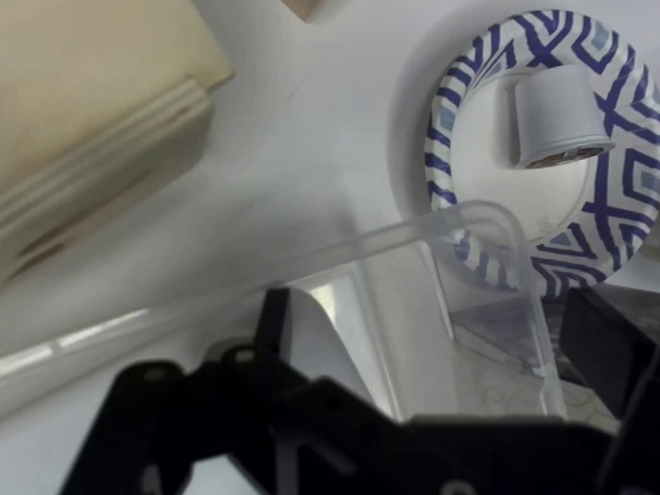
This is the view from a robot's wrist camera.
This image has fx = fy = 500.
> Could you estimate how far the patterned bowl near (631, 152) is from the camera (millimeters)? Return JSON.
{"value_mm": 298}
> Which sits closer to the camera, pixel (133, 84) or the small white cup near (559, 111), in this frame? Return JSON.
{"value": "pixel (133, 84)"}
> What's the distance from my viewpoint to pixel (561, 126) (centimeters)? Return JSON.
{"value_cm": 26.4}
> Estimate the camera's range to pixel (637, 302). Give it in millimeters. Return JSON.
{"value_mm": 264}
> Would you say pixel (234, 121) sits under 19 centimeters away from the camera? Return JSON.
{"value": false}
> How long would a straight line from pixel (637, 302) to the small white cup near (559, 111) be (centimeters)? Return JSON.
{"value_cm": 10.9}
